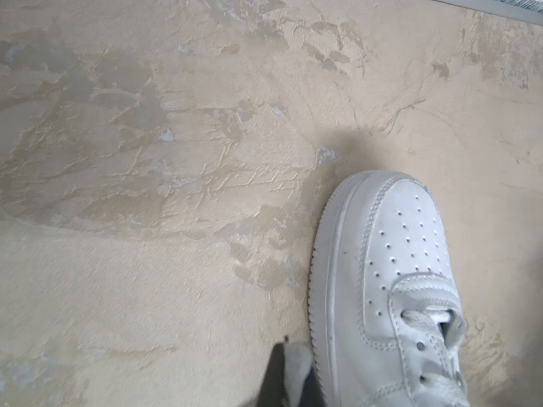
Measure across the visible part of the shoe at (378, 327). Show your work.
True size ≈ 8.9 cm
Edges: (311, 339), (461, 313)
Apparent size = √((461 − 311)² + (339 − 313)²) = 152 px
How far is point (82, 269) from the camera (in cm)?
15.9
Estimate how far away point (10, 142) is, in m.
0.15
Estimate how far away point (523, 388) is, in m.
0.29
